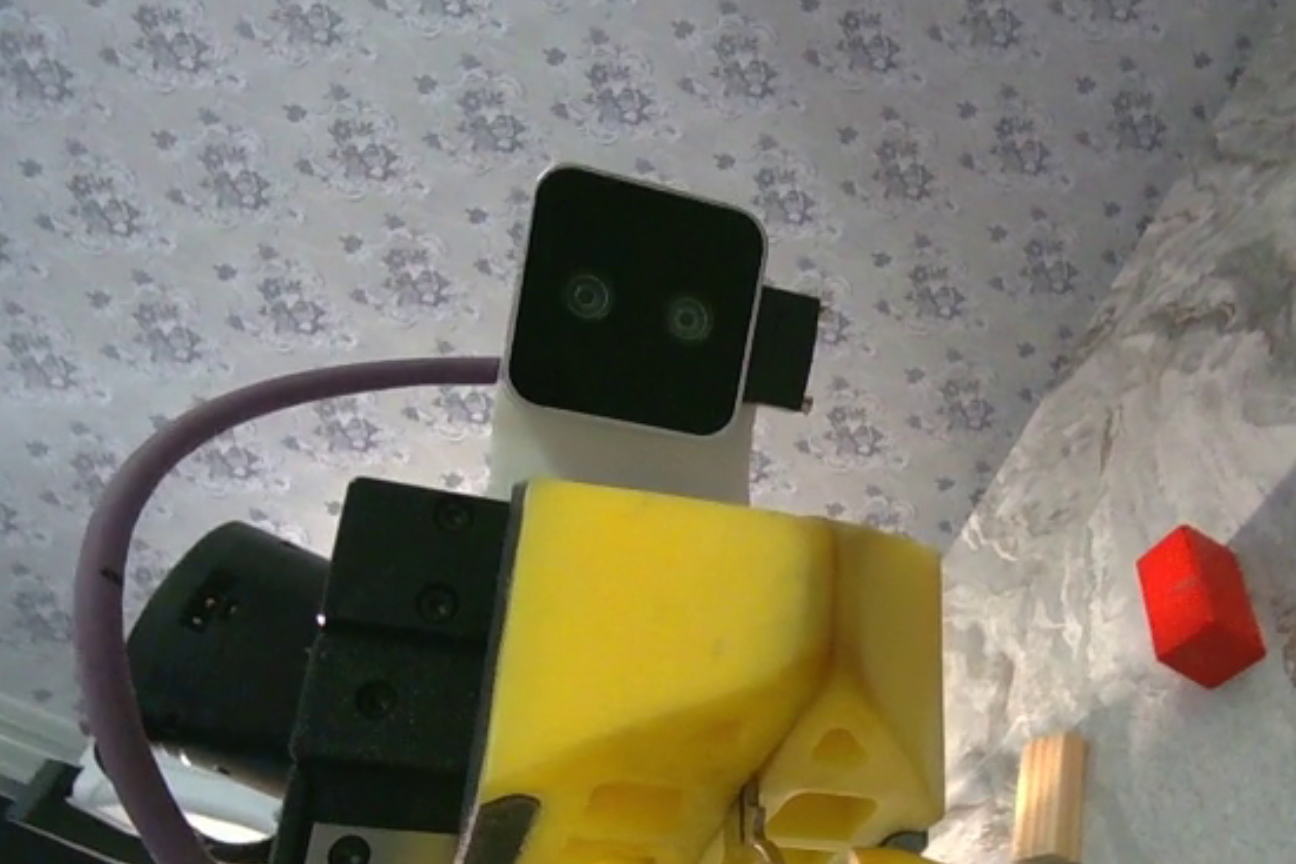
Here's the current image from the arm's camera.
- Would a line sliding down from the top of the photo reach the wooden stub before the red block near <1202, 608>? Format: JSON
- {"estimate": "no"}
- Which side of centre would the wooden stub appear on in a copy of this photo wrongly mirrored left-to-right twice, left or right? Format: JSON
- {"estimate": "right"}
